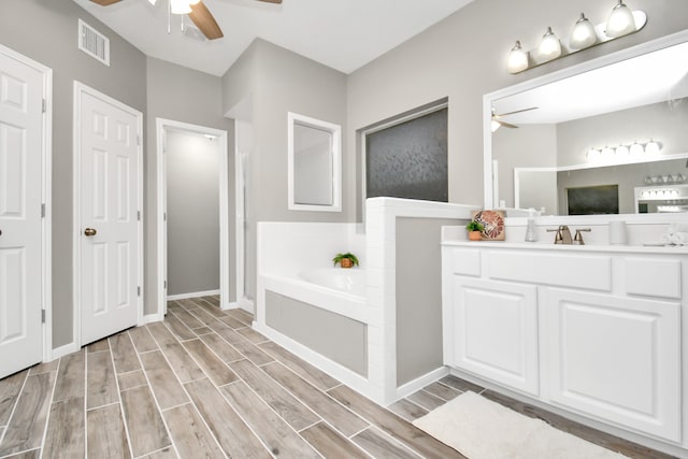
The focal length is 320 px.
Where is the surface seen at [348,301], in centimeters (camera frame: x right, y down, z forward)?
(3, 46, 201)

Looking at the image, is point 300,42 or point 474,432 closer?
point 474,432

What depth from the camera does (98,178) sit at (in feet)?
9.20

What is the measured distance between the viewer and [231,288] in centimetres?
393

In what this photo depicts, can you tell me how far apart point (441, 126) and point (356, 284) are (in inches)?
66.8

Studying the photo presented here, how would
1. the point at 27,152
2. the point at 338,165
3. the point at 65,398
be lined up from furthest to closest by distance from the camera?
the point at 338,165 → the point at 27,152 → the point at 65,398

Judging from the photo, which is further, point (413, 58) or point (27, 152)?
point (413, 58)

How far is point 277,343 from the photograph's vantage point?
2721 millimetres

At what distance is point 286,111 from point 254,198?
0.94 m

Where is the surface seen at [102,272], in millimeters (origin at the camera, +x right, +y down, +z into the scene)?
(-2169, 386, 2852)

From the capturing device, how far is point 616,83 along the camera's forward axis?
1.80 meters

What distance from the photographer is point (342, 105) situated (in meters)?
3.66

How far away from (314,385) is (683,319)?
72.7 inches

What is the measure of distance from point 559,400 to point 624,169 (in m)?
1.31

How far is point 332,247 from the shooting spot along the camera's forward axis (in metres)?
3.53

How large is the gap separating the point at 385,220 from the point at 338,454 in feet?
3.71

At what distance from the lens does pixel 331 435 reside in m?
1.52

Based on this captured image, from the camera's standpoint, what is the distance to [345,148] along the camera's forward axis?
12.2ft

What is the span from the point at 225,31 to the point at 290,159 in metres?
1.29

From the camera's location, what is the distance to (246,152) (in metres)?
3.95

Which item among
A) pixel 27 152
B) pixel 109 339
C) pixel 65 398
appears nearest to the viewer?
pixel 65 398

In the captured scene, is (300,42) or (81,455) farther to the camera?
(300,42)

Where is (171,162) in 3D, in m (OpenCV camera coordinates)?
(-2.41, -0.93, 4.43)
